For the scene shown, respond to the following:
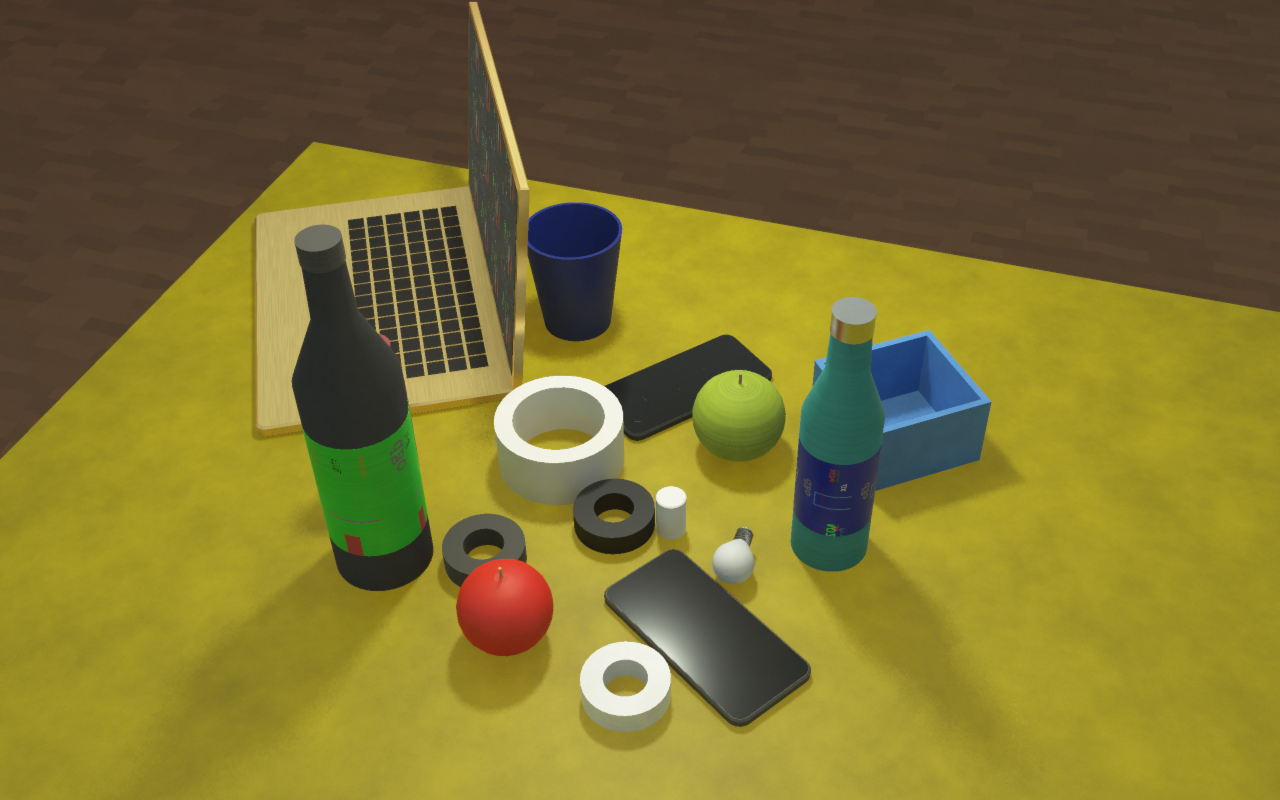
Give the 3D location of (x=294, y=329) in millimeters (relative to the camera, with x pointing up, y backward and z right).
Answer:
(65, -1268, -321)

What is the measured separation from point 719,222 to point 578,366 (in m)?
0.265

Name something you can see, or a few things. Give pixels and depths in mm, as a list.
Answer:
- cup (575, 280): 1207 mm
- phone (708, 637): 996 mm

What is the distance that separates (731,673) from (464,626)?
0.193 m

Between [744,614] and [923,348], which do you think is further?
[923,348]

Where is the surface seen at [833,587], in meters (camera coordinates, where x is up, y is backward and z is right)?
(-0.143, -1.040, 0.147)

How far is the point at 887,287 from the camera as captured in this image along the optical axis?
4.329ft

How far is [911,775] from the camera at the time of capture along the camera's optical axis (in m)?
0.917

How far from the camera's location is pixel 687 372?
121.8 centimetres

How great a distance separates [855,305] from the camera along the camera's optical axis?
92.5 centimetres

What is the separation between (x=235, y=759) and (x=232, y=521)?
0.753 ft

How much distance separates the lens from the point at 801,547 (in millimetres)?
1051

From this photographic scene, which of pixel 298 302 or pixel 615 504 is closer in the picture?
pixel 615 504

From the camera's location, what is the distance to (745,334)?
127.0 centimetres

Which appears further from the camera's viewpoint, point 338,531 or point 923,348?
point 923,348

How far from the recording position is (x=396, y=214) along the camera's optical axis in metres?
1.405

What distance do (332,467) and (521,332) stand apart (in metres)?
0.253

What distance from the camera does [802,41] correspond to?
11.009ft
